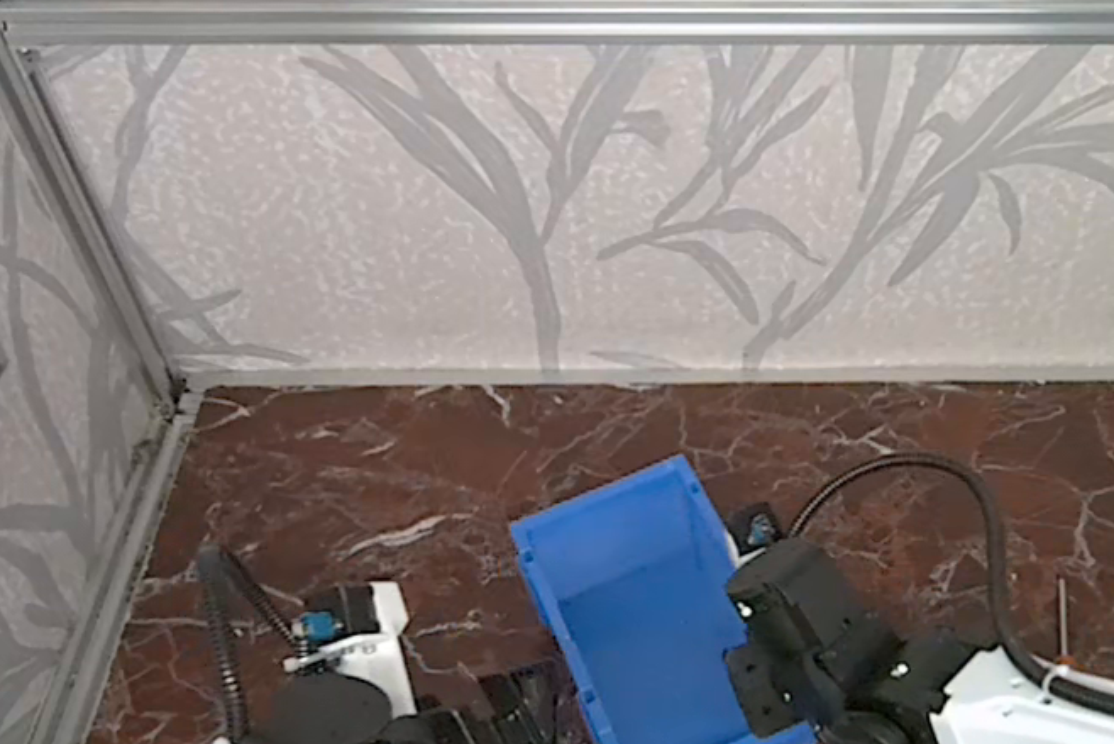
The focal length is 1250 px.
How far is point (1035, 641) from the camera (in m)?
1.048
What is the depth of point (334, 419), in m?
1.212
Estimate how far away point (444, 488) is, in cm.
115.1
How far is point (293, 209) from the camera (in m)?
1.123
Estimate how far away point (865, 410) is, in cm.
121.3
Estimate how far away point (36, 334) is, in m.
1.062
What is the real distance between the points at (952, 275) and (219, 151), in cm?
67.2
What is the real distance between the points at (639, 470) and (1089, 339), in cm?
52.2
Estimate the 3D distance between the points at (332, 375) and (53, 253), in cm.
28.0
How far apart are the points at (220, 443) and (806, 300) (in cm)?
57.8
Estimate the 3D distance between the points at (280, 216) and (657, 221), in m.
0.341
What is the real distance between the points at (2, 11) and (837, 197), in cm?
68.4
